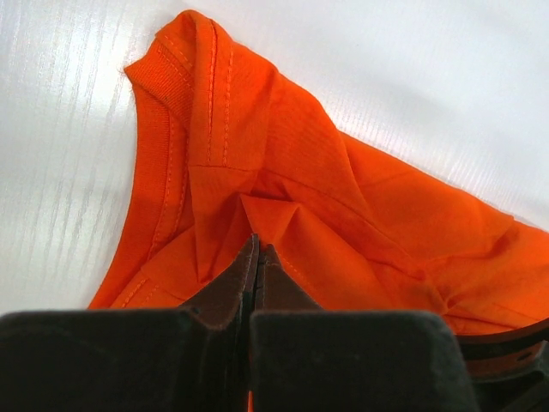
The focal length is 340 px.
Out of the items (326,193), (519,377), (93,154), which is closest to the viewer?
(519,377)

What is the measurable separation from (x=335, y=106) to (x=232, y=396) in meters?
0.169

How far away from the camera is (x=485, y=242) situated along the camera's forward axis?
0.792 ft

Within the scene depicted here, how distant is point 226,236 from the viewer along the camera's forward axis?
185 mm

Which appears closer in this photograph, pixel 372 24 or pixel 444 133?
pixel 372 24

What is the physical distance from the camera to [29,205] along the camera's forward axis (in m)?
0.163

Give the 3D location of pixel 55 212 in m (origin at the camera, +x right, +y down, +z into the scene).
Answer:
(-0.111, 0.001, 0.167)

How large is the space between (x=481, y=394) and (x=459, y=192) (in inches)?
5.01

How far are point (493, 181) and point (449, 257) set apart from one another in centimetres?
6.9

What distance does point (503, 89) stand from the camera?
0.763 ft

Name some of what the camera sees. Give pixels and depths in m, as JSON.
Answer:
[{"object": "collar", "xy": [172, 60], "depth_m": 0.161}]

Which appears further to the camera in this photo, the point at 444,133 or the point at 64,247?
the point at 444,133

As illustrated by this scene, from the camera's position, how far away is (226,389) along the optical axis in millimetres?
63

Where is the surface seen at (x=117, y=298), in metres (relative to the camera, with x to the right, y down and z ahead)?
(-0.086, 0.048, 0.180)

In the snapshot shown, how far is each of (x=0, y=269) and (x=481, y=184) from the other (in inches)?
12.01

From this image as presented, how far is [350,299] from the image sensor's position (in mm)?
203

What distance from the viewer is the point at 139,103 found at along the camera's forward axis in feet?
0.541

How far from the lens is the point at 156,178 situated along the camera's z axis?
0.570 ft
